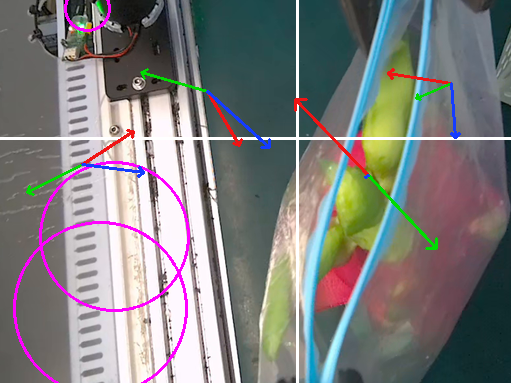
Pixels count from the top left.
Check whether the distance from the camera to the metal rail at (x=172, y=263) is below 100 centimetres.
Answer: yep
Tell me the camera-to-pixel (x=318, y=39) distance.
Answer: approx. 45.5 centimetres
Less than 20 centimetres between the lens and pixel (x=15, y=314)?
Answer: nope
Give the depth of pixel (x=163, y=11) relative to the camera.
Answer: approx. 46.2 centimetres
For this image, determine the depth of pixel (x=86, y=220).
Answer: approx. 43.0 centimetres
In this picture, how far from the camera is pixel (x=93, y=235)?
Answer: approx. 42.7 centimetres
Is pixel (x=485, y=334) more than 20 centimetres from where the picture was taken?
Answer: yep
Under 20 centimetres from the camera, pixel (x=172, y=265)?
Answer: nope
